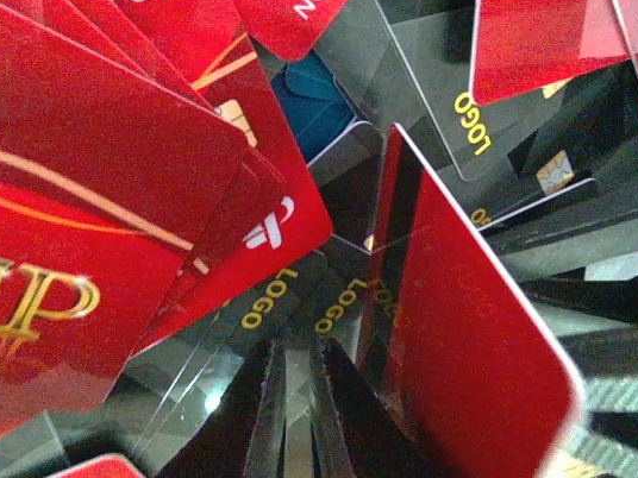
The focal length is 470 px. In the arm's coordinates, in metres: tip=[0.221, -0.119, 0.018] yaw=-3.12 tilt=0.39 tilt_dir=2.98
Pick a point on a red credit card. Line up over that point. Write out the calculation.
Red credit card: pixel (548, 29)
Spot straight below the gripper: (291, 353)
Offset right in the picture ~ 0.047 m
Offset up in the picture ~ 0.063 m
Picture right, in the arm's axes = (cos(yaw), sin(yaw)) = (cos(-3.12), sin(-3.12)) = (-1.000, -0.022)
Picture up, in the arm's axes = (-sin(yaw), cos(yaw)) = (0.022, -1.000)
Move = offset right * picture right + offset up * picture up = 0.047 * (-1.000, -0.022) + 0.063 * (0.022, -1.000) = (-0.046, -0.064) m
New position = tip + move = (0.221, -0.119) + (-0.046, -0.064) = (0.175, -0.183) m
Length of the move = sqrt((-0.046)**2 + (-0.064)**2) = 0.079 m
Lined up to begin with (within 0.02 m)? 0.079 >= 0.02, so no
